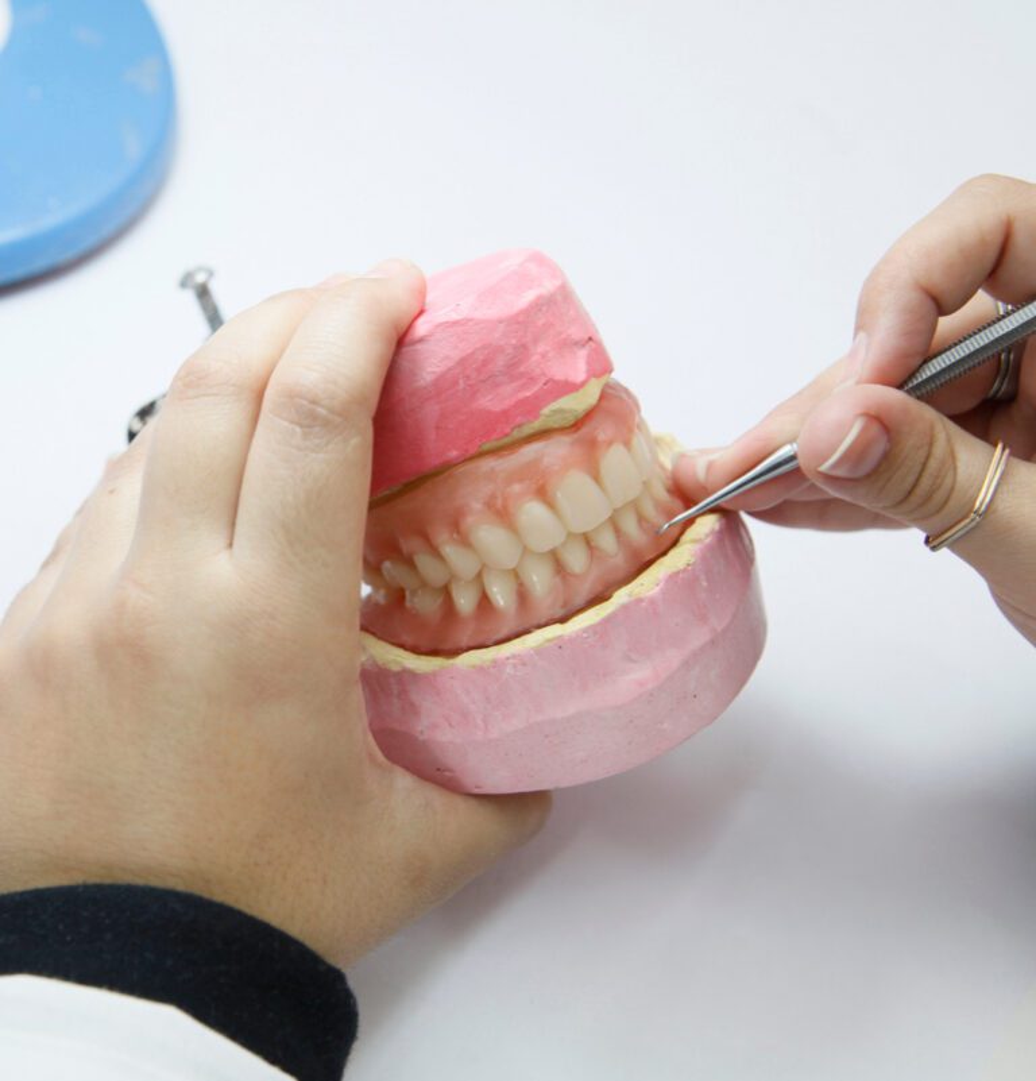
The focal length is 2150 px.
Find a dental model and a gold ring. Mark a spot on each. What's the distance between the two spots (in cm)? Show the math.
Dental model: pixel (536, 551), depth ≈ 37.4 cm
Gold ring: pixel (978, 505), depth ≈ 35.4 cm
Offset across the image ≈ 7.3 cm
Depth offset = 37.4 − 35.4 = 2.0 cm
Distance = √(offset across the image² + depth offset²) = √(7.3² + 2.0²) = 7.6 cm
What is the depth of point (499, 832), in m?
0.387
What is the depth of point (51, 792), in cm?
35.7
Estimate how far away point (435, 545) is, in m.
0.376
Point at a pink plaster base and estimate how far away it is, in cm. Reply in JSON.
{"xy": [584, 684], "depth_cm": 36.8}
